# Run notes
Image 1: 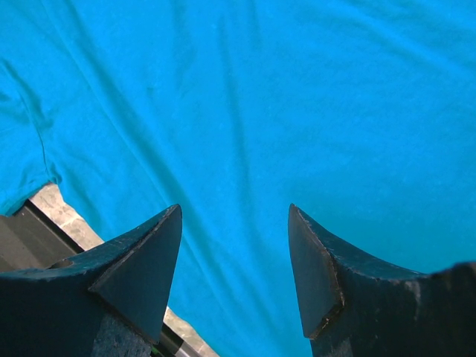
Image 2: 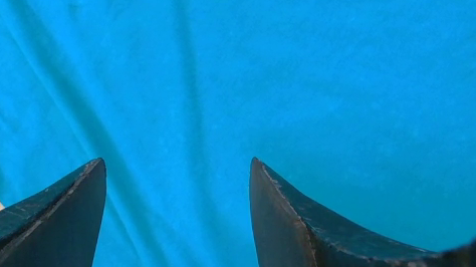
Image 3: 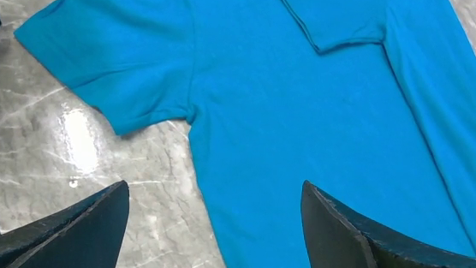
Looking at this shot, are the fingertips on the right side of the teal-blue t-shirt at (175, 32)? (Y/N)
Y
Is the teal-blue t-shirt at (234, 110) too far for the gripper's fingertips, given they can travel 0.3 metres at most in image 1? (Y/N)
N
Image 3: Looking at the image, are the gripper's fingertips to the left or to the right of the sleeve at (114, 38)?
Right
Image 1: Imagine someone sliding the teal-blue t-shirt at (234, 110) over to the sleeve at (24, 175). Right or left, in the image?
Left
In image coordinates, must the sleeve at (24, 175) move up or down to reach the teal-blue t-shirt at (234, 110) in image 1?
Up
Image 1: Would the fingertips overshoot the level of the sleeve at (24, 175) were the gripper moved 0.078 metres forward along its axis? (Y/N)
N
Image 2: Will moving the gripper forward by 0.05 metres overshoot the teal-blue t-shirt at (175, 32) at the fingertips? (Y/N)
N
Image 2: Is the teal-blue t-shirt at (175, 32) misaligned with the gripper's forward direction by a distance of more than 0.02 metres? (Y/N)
Y
